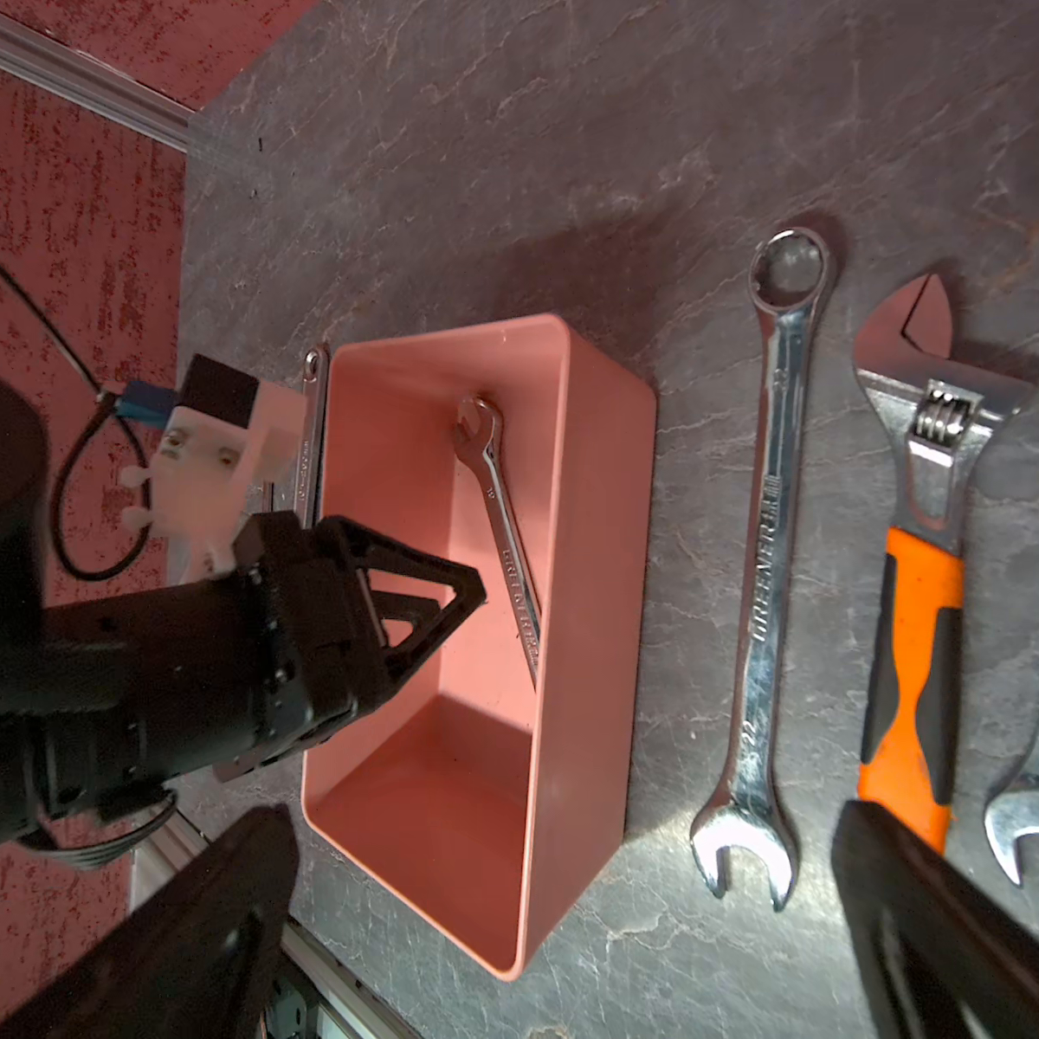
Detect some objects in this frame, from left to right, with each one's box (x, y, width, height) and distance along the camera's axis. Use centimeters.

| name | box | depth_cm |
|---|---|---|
| pink plastic box | [302, 315, 354, 665] | 32.9 |
| silver open-end wrench | [454, 396, 87, 290] | 34.7 |
| silver open-end wrench | [691, 228, 144, 683] | 24.8 |
| orange black adjustable wrench | [855, 274, 178, 577] | 20.4 |

